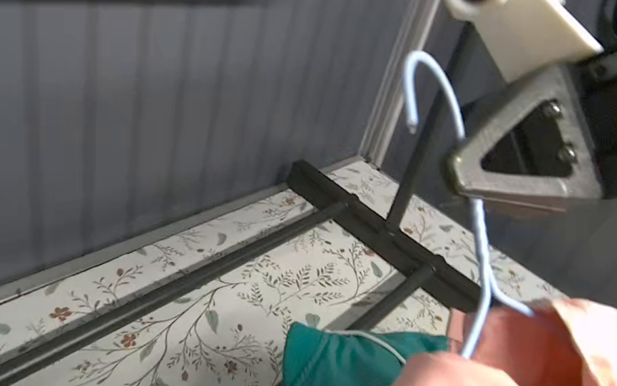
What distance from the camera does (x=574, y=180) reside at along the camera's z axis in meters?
0.232

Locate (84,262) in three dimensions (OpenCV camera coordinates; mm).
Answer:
(-263, 76, 553)

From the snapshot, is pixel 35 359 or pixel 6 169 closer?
pixel 35 359

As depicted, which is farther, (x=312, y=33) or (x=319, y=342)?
(x=312, y=33)

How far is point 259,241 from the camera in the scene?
61.1 cm

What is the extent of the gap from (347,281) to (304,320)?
98 mm

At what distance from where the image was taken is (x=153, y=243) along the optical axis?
62.0 cm

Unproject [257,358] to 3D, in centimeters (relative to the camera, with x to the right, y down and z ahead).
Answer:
(-5.5, 16.5, 51.1)

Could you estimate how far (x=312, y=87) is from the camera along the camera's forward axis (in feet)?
2.505

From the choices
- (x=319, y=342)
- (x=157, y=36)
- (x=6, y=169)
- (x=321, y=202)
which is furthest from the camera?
(x=321, y=202)

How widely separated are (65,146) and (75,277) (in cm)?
13.9

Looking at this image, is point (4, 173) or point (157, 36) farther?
point (157, 36)

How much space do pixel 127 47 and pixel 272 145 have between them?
312 millimetres

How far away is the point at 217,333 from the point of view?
521 millimetres

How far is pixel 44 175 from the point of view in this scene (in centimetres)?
49.1

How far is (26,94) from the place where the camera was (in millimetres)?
436

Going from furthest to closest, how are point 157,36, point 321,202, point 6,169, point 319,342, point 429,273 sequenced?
point 321,202 > point 429,273 > point 157,36 > point 6,169 > point 319,342

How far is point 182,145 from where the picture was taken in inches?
24.32

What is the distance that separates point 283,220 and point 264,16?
274 mm

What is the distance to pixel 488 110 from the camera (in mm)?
236

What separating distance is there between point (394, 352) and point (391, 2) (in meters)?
0.599

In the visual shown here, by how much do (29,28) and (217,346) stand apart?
337mm

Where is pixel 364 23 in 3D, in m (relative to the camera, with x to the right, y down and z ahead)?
(0.090, -0.257, 0.776)
